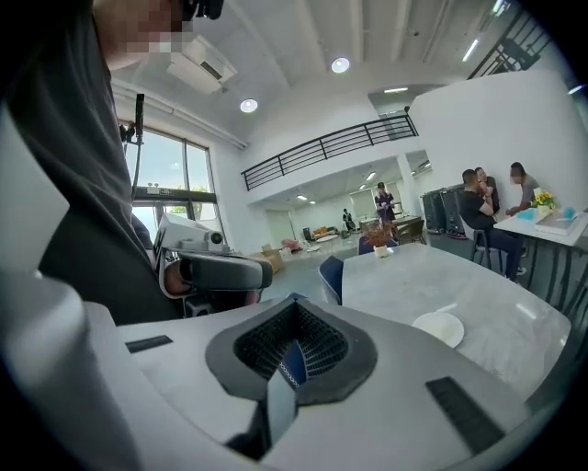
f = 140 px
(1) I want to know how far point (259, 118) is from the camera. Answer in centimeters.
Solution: Its depth is about 420.9 centimeters.
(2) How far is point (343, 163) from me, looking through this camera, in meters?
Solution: About 3.919 meters from the camera.
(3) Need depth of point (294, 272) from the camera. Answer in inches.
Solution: Roughly 128.2 inches from the viewpoint.
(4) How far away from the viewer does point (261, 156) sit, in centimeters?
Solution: It's roughly 457.3 centimeters from the lens.
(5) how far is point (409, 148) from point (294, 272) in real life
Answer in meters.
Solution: Around 4.960 meters, point to point.
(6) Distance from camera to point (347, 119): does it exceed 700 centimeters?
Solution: nope
